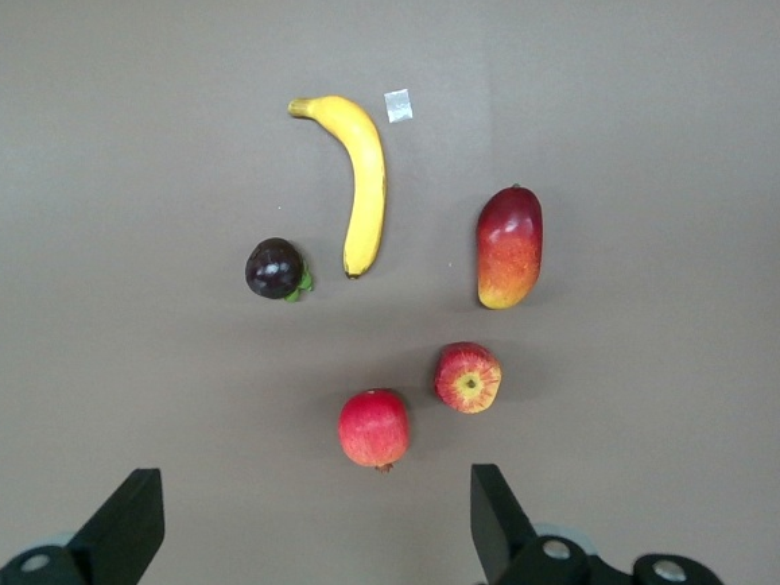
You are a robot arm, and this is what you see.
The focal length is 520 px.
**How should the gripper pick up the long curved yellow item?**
Gently, across its middle.

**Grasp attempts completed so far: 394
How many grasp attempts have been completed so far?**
394 grasp attempts

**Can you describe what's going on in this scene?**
Several fruit-like objects are spread out on a plain grey surface, along with a small silvery square. Two dark gripper fingers reach in from the bottom edge, and nothing is being held between them.

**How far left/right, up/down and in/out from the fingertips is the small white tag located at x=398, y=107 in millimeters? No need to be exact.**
right by 55, up by 206, forward by 387

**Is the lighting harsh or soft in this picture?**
The lighting is fairly soft and even, with only faint shadows around the objects.

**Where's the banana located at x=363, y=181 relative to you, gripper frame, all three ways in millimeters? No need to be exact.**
right by 19, up by 129, forward by 362

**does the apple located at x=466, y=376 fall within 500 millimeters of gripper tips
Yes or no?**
Yes

